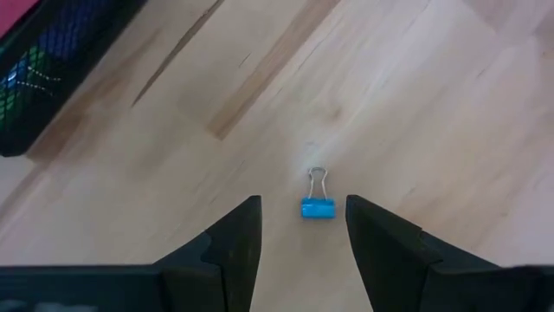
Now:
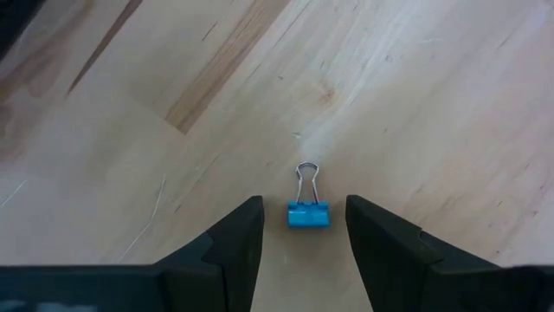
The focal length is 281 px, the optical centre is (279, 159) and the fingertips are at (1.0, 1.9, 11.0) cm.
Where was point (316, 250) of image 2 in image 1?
[325, 239]
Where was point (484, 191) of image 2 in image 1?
[465, 193]
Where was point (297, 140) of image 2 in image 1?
[310, 149]
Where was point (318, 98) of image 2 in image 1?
[328, 115]
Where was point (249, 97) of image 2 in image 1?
[273, 113]
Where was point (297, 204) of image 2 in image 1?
[309, 199]
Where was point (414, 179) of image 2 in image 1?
[406, 182]
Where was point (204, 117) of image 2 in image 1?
[237, 128]
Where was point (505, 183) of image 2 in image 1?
[482, 188]
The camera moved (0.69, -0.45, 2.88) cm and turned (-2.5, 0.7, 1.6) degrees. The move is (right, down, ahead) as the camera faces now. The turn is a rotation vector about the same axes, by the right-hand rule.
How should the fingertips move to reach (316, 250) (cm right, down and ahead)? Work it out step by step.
Same point in image 1: (325, 239)
Lens distortion: small
Without the rotation = (325, 239) rotated by (2.5, -0.7, -1.6) degrees = (323, 225)
Disparity in y = 225 - 250 = -25 px
Pixels from centre = 225 - 159 = 66 px
Depth = (focal length * move down - pixels from centre * move ahead) / disparity = (281 * (-0.45) - 66 * 2.88) / (-25) = (-126.45 - 190.08) / (-25) = -316.53 / (-25) = 12.7 cm
Right of the camera = (x - centre x) * depth / focal length = (316 - 279) * 12.7 / 281 = 1.7 cm
Down from the camera = (y - centre y) * depth / focal length = (250 - 159) * 12.7 / 281 = 4.1 cm
From the fingertips = (right, down, depth) - fingertips = (1.7, 4.1, 12.7) - (1.0, 1.9, 11.0) = (0.7, 2.2, 1.7) cm
Between the fingers? no
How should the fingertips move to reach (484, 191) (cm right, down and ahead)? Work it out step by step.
Same point in image 1: (465, 193)
Lens distortion: small
Without the rotation = (465, 193) rotated by (2.5, -0.7, -1.6) degrees = (460, 175)
Disparity in x = 460 - 484 = -24 px
Pixels from centre = 460 - 279 = 181 px
Depth = (focal length * move right - pixels from centre * move ahead) / disparity = (281 * 0.69 - 181 * 2.88) / (-24) = (193.89 - 521.28) / (-24) = -327.39 / (-24) = 13.6 cm
Right of the camera = (x - centre x) * depth / focal length = (484 - 279) * 13.6 / 281 = 9.9 cm
Down from the camera = (y - centre y) * depth / focal length = (191 - 159) * 13.6 / 281 = 1.5 cm
From the fingertips = (right, down, depth) - fingertips = (9.9, 1.5, 13.6) - (1.0, 1.9, 11.0) = (8.9, -0.4, 2.6) cm
Between the fingers? no
